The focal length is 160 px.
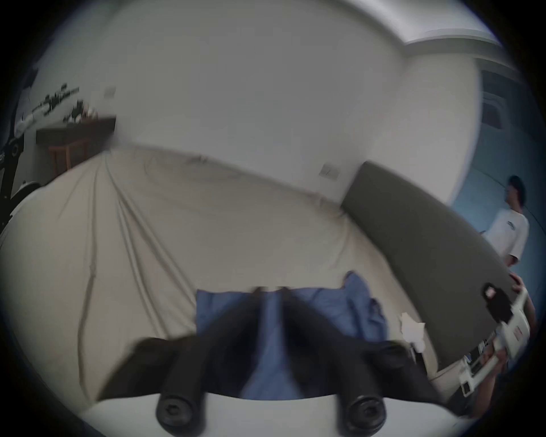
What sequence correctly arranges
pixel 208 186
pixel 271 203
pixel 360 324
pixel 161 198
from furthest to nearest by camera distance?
pixel 271 203, pixel 208 186, pixel 161 198, pixel 360 324

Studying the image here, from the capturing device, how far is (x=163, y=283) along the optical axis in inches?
11.94

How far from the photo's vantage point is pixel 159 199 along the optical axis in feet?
1.73

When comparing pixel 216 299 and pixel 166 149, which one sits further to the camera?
pixel 166 149

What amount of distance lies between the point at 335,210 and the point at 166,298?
4.077 ft

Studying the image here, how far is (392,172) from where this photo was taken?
0.92 meters

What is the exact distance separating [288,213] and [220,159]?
738mm

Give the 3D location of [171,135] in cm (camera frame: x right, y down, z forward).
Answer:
(-81.0, -66.7, 100.8)

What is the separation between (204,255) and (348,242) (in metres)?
0.76

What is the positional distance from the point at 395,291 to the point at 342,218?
0.67m

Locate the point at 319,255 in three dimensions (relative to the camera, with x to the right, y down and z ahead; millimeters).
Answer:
(196, 153, 655)

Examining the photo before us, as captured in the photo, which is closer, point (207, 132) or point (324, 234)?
point (324, 234)

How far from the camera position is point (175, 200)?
1.845ft

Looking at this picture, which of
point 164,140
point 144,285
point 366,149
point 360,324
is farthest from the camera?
point 366,149

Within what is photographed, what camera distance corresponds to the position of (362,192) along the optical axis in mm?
1187

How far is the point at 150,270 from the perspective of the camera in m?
0.31

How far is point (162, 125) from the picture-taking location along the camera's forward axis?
0.94 meters

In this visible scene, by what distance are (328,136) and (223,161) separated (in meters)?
0.86

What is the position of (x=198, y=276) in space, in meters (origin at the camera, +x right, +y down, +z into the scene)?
(-0.188, 0.146, 0.365)

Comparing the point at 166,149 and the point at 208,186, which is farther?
the point at 166,149

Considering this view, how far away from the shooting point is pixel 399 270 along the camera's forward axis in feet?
2.29

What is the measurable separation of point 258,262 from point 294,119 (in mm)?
1061

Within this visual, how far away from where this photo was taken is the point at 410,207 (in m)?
0.72
